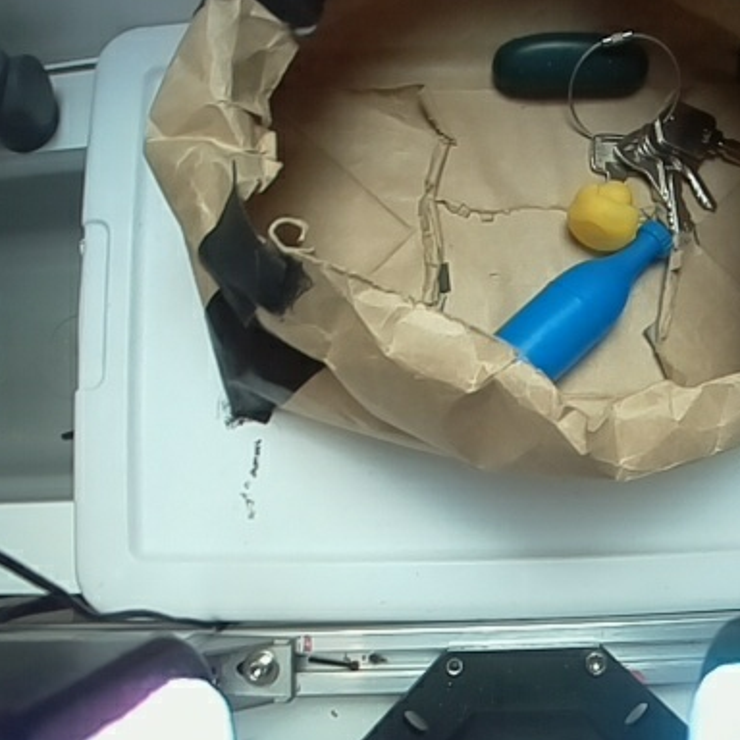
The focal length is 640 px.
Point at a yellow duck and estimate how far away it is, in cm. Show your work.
Location: (604, 212)
Endpoints: (567, 217), (642, 217)
Span in the image = 642 − 567 = 75 px
Real span ≈ 3.3 cm
Distance from the camera = focal length × real span ÷ span in the image = 640 × 3.3 ÷ 75 = 28.2 cm
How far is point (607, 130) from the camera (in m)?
0.301
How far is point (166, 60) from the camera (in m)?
0.315
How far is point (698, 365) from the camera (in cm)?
28.8
